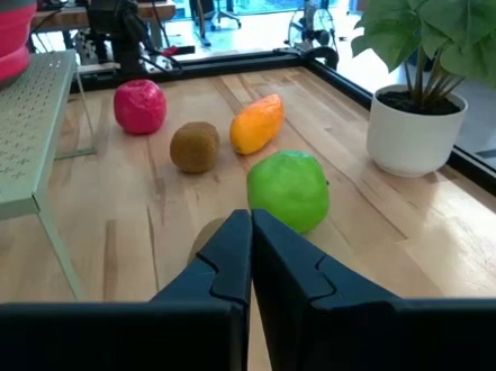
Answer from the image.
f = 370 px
Depth of the green ball from the viewer?
0.31 m
Test: the small orange fruit width greater than 0.02 m? Yes or no?
yes
Grasp planning: width of the kiwi near column 195, row 141?
0.06 m
Compute the norm of the vector from the kiwi near column 195, row 141 to the small orange fruit near column 254, row 128.
0.08 m
